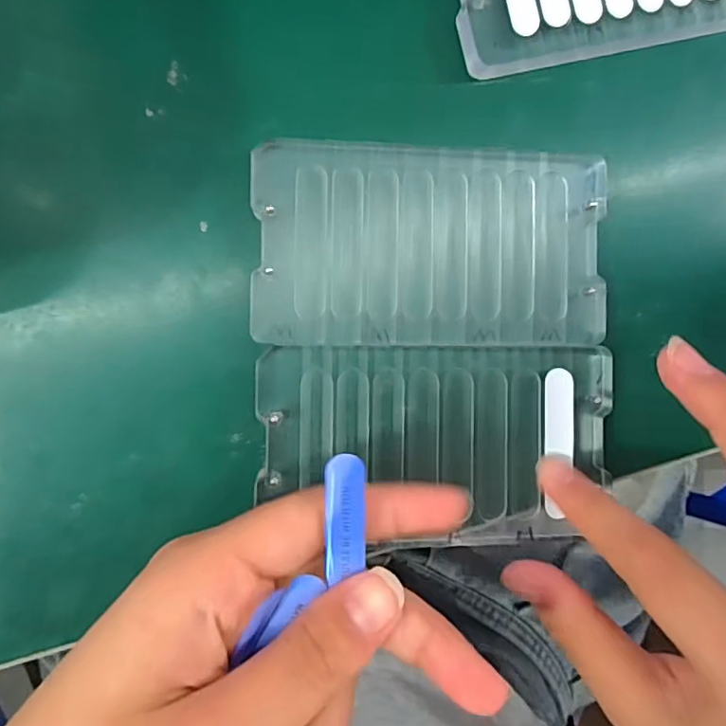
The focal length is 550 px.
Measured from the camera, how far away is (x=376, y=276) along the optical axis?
0.186 m

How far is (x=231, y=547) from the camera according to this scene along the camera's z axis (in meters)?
0.140

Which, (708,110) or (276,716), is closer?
(276,716)

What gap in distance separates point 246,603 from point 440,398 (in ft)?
0.291

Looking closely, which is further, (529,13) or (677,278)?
(677,278)

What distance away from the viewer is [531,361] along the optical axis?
0.193 m

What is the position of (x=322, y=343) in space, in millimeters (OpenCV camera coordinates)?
(-13, -7, 186)

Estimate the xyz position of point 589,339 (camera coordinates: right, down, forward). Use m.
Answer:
(0.080, -0.009, 0.194)

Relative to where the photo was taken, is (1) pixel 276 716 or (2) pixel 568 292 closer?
(1) pixel 276 716

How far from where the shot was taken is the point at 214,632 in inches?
5.35

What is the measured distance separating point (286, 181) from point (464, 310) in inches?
2.93

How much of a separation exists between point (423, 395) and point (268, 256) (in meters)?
0.070

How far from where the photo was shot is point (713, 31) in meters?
0.195

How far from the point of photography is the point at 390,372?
18.9cm

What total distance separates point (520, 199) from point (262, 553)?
0.139 m

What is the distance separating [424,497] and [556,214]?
0.107 metres

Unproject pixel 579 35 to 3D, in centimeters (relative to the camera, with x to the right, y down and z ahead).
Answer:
(7.7, -11.7, 18.7)

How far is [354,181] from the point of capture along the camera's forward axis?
182mm

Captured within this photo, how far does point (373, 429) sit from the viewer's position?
0.626ft

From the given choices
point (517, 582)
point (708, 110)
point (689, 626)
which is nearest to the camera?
point (689, 626)

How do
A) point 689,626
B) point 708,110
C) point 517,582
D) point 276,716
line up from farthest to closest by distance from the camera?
point 708,110
point 517,582
point 689,626
point 276,716

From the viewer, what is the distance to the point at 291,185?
0.181 meters

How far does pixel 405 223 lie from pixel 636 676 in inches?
6.21
